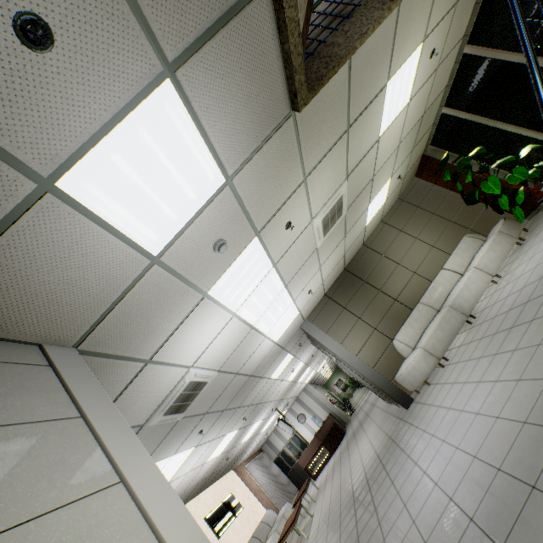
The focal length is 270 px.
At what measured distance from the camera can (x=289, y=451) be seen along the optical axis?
1659 centimetres

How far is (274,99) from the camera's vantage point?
2.48 meters

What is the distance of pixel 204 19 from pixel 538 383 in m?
4.26

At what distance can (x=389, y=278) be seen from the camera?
786 centimetres

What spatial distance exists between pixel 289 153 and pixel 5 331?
2921 millimetres

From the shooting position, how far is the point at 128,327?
8.56 ft

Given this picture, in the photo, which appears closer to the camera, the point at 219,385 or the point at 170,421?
the point at 170,421

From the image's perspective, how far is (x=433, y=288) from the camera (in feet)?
24.0

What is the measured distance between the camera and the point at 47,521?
43.8 inches

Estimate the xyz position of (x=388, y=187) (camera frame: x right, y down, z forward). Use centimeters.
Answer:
(306, -221, 712)

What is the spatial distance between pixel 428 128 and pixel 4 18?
27.2 ft

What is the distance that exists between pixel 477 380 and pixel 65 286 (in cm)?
525

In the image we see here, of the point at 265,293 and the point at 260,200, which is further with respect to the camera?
the point at 265,293

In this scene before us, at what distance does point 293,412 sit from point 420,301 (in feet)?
45.1

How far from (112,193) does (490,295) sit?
7638mm

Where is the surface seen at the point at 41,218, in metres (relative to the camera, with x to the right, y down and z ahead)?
(-1.35, -0.31, 1.59)

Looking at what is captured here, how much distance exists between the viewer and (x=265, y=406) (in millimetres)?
10578

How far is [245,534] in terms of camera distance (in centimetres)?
980

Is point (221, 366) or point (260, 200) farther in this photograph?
point (221, 366)

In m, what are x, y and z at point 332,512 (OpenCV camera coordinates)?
(1.52, 6.05, 6.80)

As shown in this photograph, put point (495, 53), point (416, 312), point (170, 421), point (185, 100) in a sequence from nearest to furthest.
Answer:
1. point (185, 100)
2. point (170, 421)
3. point (495, 53)
4. point (416, 312)

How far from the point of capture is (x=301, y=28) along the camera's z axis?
285cm

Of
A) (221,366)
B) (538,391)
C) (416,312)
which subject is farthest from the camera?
(416,312)
